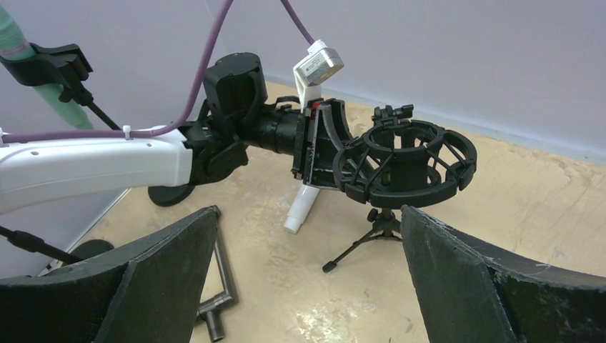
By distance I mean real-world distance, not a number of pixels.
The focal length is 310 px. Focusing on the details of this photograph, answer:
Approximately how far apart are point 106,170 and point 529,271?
341 mm

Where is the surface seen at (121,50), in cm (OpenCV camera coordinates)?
(-39.5, -26.4, 64.6)

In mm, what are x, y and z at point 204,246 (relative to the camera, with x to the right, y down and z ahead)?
(-45, 30, 132)

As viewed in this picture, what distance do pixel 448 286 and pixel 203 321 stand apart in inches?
18.62

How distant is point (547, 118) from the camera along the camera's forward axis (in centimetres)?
51.6

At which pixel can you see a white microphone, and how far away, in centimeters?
(301, 206), 53.5 centimeters

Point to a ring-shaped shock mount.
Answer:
(406, 161)

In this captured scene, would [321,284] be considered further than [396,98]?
No

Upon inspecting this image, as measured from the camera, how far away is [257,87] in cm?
36.8

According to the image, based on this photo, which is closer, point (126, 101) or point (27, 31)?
point (27, 31)

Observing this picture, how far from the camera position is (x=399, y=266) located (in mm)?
468

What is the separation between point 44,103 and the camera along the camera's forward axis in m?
0.571

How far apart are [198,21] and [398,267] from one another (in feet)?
2.394

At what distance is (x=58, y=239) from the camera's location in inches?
26.25

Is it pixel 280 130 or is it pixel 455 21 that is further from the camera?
pixel 455 21

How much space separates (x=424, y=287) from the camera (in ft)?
0.407

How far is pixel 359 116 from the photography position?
2.193 feet

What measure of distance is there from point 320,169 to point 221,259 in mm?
255

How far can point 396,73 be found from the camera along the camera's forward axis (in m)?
0.616
